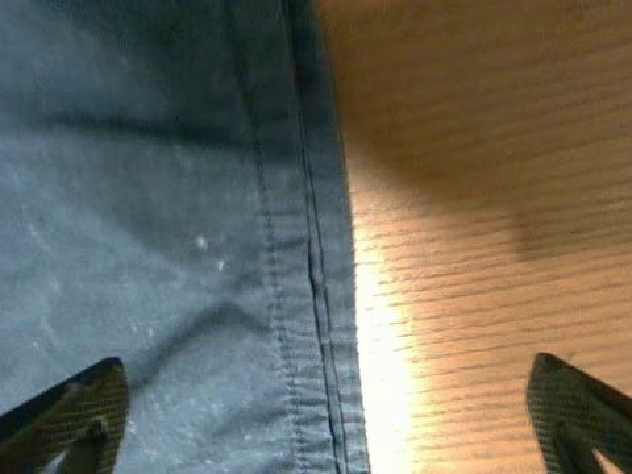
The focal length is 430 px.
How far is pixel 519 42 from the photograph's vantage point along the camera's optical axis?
96mm

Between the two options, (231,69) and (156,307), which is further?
(156,307)

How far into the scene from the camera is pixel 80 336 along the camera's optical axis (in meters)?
0.134

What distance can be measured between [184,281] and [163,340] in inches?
0.87

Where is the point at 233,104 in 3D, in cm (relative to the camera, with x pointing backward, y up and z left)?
(-10.6, 3.3, 2.0)

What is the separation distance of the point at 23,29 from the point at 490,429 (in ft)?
0.561

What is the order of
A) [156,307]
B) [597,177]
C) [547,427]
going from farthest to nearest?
[156,307], [597,177], [547,427]

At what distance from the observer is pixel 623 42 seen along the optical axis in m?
0.095

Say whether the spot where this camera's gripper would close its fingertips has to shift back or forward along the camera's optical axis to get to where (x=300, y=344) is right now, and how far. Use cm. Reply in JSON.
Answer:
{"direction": "forward", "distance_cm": 3.3}

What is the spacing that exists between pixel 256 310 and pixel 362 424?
52 mm

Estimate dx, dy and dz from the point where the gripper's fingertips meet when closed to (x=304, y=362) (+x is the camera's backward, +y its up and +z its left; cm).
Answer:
(-3.5, -0.4, 0.5)

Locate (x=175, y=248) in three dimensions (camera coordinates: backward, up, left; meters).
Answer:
(-0.121, -0.003, 0.039)

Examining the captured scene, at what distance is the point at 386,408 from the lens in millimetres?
134

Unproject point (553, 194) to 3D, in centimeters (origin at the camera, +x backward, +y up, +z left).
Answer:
(-10.7, 1.1, -6.1)

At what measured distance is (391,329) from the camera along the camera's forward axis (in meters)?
0.124

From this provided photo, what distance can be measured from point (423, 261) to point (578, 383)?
0.158ft

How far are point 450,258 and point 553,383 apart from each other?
0.136 ft

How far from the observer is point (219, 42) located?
101 millimetres

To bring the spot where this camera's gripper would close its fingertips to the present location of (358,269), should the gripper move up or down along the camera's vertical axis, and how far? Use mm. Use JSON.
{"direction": "up", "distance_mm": 26}

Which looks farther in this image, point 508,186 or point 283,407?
point 283,407

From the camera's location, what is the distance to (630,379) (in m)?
0.124

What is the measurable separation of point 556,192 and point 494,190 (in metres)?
0.016

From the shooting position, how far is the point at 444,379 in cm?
12.9

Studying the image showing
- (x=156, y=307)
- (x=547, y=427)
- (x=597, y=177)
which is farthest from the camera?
(x=156, y=307)

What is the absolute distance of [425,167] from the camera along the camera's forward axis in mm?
108

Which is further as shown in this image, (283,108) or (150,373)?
(150,373)

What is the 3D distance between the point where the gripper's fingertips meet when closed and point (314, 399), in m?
0.043
